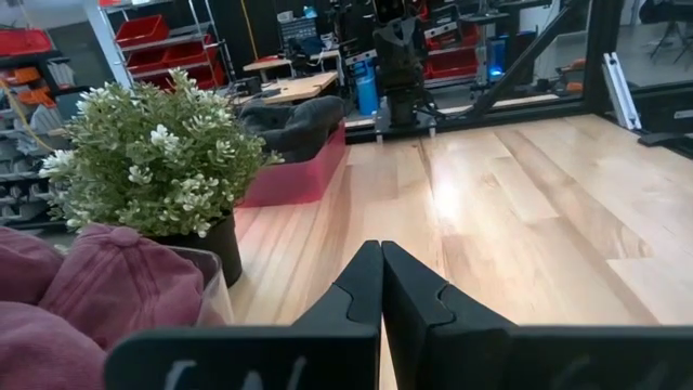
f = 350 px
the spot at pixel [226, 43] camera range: 473 cm
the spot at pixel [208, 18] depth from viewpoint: 459 cm
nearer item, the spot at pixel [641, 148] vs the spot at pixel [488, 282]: The spot at pixel [488, 282]
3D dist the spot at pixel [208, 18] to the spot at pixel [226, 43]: 36 cm
